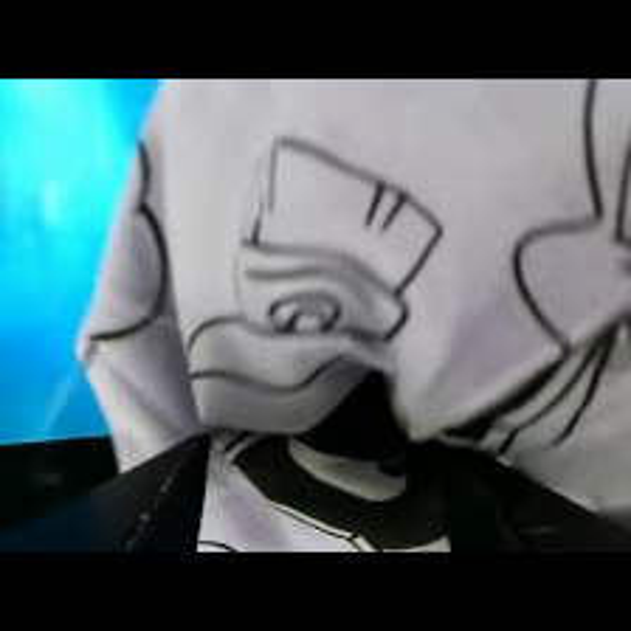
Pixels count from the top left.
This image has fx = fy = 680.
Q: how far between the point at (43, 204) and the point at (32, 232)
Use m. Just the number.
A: 0.009
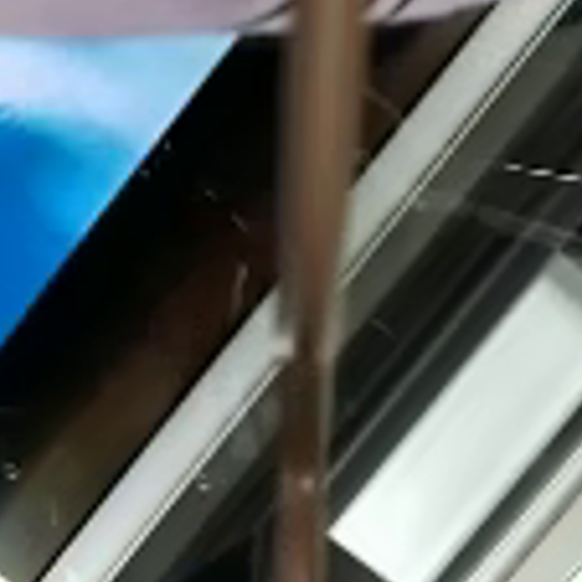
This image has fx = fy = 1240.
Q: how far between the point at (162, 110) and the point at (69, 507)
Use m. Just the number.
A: 0.088
